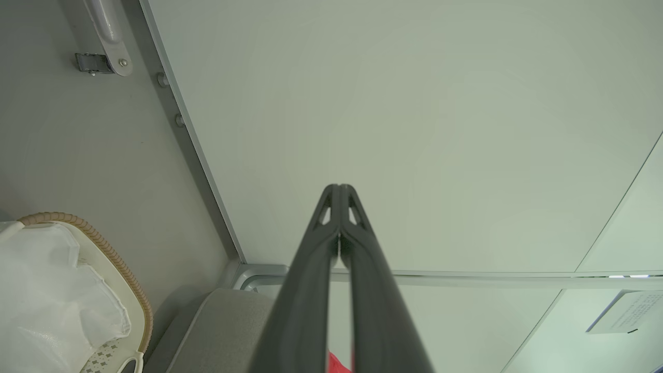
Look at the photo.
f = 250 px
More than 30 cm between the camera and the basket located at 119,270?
Yes
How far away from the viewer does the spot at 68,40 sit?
41.0 cm
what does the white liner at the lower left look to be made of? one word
plastic
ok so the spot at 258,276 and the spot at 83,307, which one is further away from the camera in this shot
The spot at 258,276
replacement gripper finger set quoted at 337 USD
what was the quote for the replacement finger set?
The replacement finger set was quoted at 337 USD.
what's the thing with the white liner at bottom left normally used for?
holding trash or loose items
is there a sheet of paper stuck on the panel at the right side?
yes, at lower right
